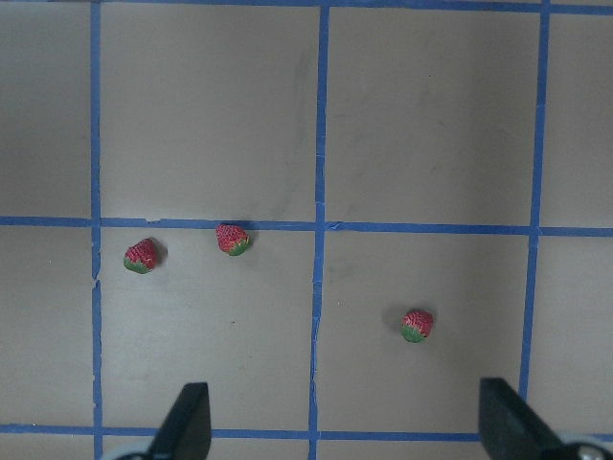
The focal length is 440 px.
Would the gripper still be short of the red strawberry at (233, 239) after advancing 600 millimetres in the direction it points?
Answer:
no
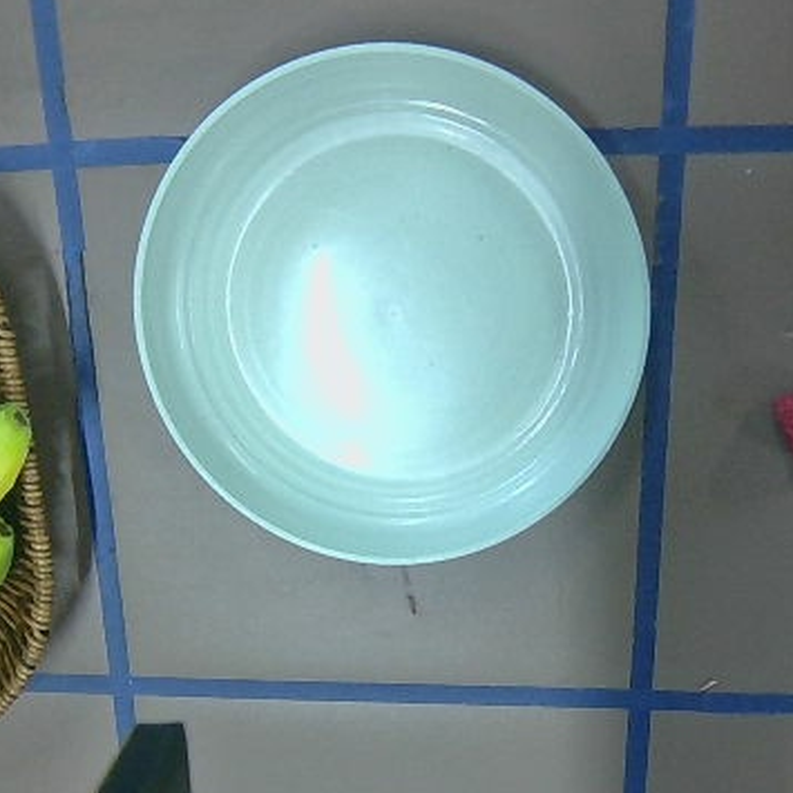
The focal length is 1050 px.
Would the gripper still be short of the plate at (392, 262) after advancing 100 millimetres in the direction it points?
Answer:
yes
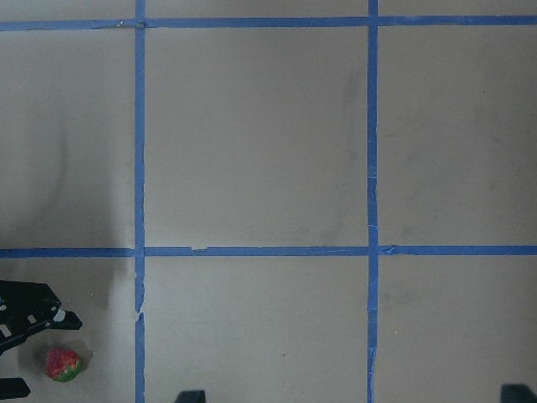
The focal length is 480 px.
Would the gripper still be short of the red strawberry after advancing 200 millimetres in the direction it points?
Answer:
yes
